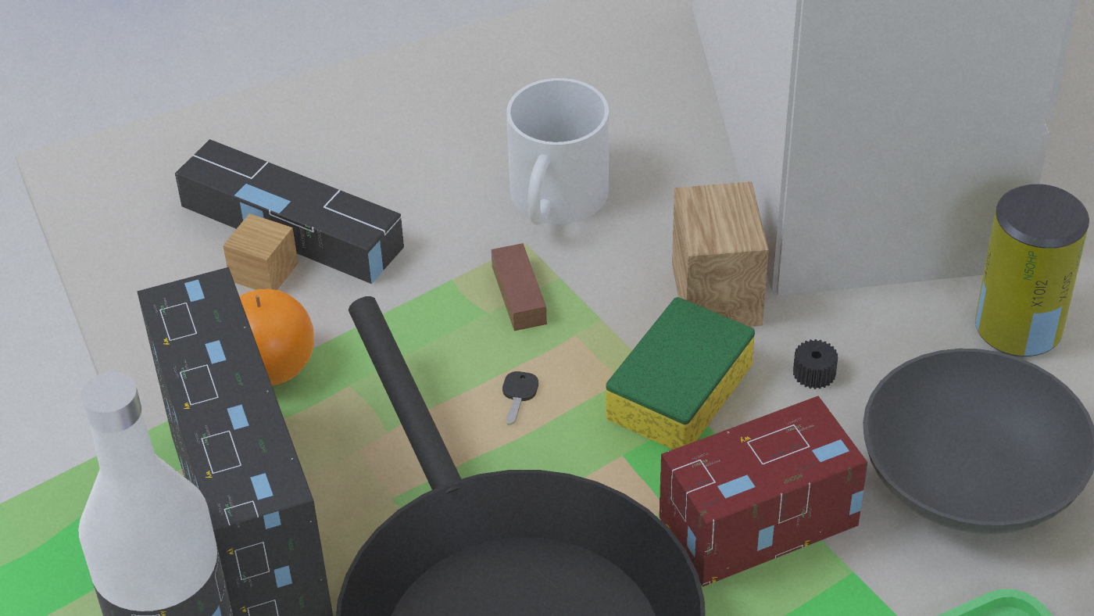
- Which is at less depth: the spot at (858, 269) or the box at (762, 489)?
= box at (762, 489)
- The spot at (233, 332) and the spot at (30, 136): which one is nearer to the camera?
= spot at (233, 332)
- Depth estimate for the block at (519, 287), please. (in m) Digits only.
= 1.54
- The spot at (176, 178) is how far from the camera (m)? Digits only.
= 1.62
